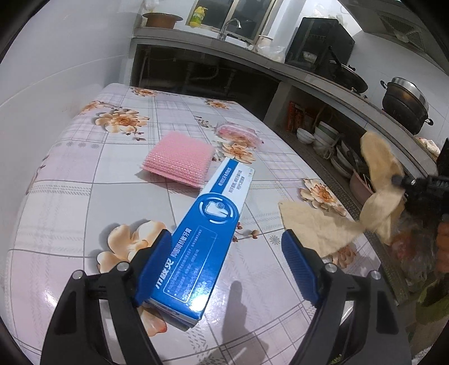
Is the breadth of the blue toothpaste box smaller than 3 inches?
Yes.
How far off is the blue toothpaste box from whoever took this picture? In inches, please. A rough figure will do. Tell me briefly.
Roughly 5 inches.
How far into the scene is the beige cloth at pixel (323,231), counting from the camera? In inches, please. A rough figure will do. Tell me briefly.
Somewhere near 10 inches.
